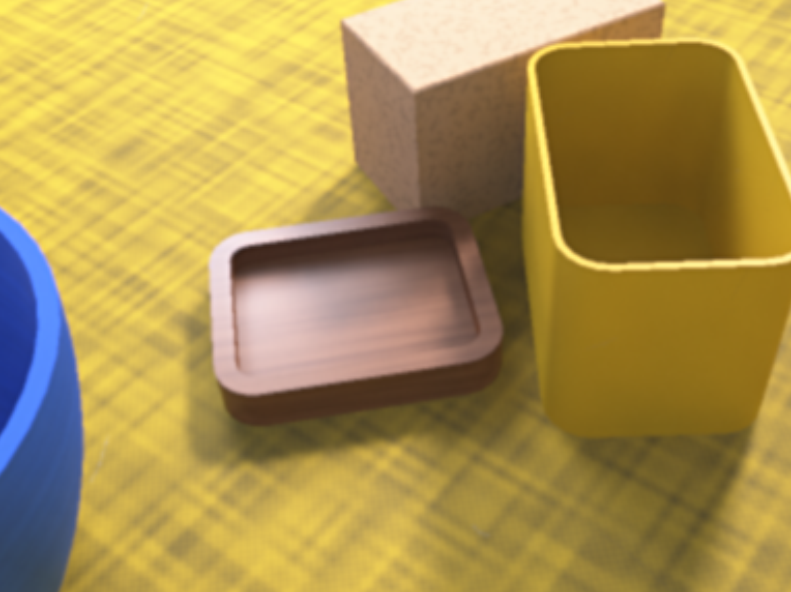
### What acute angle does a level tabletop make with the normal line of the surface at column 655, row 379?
around 0 degrees

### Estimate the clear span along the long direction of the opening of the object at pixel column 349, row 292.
around 7.2 centimeters

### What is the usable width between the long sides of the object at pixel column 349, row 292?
around 5.8 centimeters

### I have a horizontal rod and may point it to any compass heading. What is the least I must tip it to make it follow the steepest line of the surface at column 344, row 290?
around 0 degrees

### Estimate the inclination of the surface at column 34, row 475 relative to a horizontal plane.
around 85 degrees

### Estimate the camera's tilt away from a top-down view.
around 45 degrees

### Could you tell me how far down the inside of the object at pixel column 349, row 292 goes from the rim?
around 0.8 centimeters

